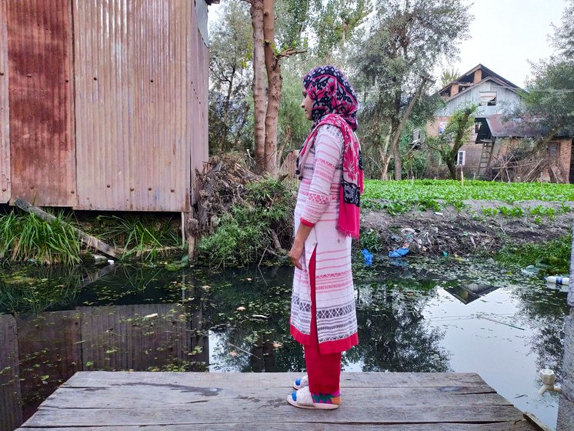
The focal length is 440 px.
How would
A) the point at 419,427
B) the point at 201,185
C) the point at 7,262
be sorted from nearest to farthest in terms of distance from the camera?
the point at 419,427 → the point at 7,262 → the point at 201,185

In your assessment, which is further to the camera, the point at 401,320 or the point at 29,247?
the point at 29,247

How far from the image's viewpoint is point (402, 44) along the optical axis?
832 inches

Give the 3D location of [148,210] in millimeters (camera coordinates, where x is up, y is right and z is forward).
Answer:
(76, -2092, 6645)

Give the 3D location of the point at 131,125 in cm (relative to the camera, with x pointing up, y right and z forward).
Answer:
(133, -231, 652)

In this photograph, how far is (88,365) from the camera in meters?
3.17

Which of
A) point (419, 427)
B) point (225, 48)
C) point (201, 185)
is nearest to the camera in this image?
point (419, 427)

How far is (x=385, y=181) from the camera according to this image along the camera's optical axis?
65.2ft

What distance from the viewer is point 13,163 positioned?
6.30 metres

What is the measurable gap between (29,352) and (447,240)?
649 cm

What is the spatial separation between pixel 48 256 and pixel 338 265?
536 cm

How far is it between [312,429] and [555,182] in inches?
987

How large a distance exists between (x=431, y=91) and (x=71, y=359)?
22.0m

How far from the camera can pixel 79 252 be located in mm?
6371

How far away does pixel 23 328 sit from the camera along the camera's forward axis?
3871 millimetres

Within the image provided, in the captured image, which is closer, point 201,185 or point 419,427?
point 419,427

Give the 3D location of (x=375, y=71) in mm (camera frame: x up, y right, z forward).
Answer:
(7096, 4333, 21578)

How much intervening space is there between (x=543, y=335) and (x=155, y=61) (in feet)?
19.7

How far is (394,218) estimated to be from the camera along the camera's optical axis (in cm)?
823

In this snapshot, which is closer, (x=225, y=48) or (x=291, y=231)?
(x=291, y=231)

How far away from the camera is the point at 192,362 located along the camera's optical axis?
330 cm

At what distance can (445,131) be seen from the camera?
24.7 metres

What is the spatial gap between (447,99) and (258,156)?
87.9 ft
